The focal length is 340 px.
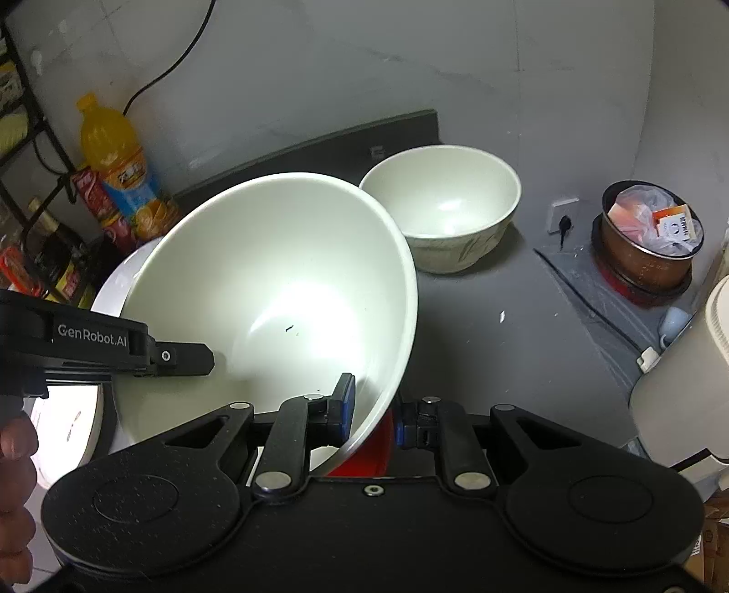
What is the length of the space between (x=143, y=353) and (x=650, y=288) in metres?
0.696

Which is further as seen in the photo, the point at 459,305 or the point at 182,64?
the point at 182,64

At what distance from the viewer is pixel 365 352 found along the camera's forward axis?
0.519 feet

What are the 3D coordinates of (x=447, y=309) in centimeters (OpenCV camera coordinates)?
(6.7, 0.6, 30.2)

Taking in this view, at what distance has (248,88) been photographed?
39.3cm

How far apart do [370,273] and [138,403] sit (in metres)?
0.126

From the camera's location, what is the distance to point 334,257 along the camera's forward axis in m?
0.164

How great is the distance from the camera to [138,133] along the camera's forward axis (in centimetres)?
38.6

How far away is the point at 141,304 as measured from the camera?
0.470ft

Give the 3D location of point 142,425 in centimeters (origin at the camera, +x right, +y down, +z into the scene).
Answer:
(-10.5, 5.5, 12.1)

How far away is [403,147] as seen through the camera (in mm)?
497

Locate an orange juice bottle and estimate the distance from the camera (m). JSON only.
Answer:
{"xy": [118, 168], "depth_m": 0.340}

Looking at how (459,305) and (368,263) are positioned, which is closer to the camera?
(368,263)

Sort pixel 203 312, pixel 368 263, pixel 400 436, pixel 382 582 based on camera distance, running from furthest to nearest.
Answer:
pixel 203 312, pixel 368 263, pixel 400 436, pixel 382 582

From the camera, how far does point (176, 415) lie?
0.459ft

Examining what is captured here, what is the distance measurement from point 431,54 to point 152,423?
542 mm

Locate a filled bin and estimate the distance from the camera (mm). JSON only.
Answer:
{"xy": [646, 236], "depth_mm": 443}

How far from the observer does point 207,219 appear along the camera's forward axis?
0.157 m

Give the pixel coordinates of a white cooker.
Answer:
[683,373]

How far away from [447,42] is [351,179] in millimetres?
266
